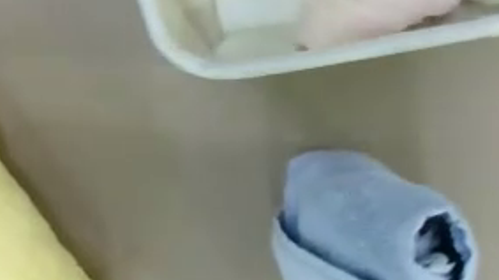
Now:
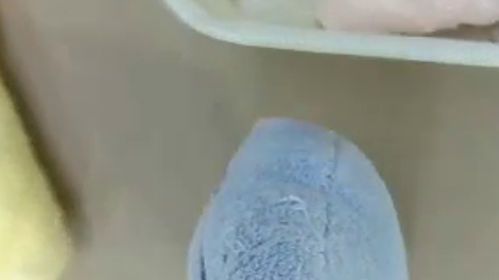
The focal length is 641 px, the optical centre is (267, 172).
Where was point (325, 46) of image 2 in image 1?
[317, 61]
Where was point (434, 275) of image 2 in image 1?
hidden
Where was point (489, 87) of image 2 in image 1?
[448, 71]
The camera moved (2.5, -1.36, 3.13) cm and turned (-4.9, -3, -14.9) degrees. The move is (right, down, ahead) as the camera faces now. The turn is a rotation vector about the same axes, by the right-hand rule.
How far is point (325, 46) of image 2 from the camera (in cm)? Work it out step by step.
In image 1: (317, 61)
Lens distortion: small
Without the rotation = (317, 61) rotated by (4.9, 3, 14.9) degrees = (387, 25)
Parallax in x = 387 − 325 = 62 px
Pixels from centre = 387 − 267 = 120 px
Depth = (focal length × move right − pixels from centre × move ahead) / parallax = (641 × 2.5 − 120 × 3.13) / 62 = (1602.5 − 375.6) / 62 = 1226.9 / 62 = 19.8 cm
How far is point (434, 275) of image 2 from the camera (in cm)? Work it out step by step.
In image 1: hidden, so can't triangulate
Estimated depth ≈ 38.5 cm
